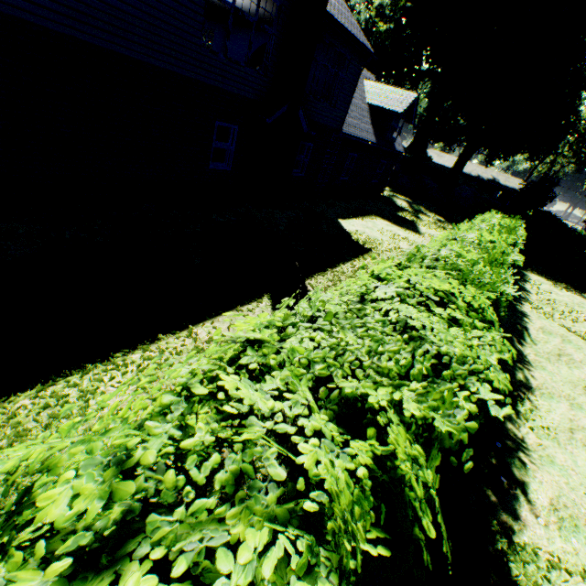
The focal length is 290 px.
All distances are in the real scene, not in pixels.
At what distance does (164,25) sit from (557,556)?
42.8ft

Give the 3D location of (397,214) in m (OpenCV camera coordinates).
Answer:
(7.18, -5.36, 20.08)

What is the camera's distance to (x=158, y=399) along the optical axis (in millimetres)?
2070

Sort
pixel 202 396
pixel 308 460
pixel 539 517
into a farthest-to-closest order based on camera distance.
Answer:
pixel 539 517
pixel 202 396
pixel 308 460

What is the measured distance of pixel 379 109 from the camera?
19562 millimetres

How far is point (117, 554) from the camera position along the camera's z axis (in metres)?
1.24

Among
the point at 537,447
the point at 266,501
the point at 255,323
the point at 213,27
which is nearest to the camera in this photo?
the point at 266,501

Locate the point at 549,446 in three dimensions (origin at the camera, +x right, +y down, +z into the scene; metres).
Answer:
(5.29, 3.16, 6.04)

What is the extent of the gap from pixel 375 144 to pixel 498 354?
18803mm

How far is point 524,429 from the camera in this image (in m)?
6.24

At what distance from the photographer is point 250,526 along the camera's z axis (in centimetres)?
144

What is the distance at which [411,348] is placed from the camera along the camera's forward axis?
121 inches

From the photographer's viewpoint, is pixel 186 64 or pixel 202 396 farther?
pixel 186 64

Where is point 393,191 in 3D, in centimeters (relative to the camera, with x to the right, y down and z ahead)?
(1014, -1023, 2962)

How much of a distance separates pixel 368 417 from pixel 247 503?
113 cm

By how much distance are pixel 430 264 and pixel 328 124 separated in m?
11.7

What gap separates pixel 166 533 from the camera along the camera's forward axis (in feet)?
4.28

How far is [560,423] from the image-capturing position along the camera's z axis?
6688 mm

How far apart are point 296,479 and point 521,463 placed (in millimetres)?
4198

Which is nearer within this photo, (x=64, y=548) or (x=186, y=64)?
(x=64, y=548)

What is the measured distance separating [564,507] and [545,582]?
1.56 meters

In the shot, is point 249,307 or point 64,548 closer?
point 64,548

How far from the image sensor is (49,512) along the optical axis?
1198 millimetres
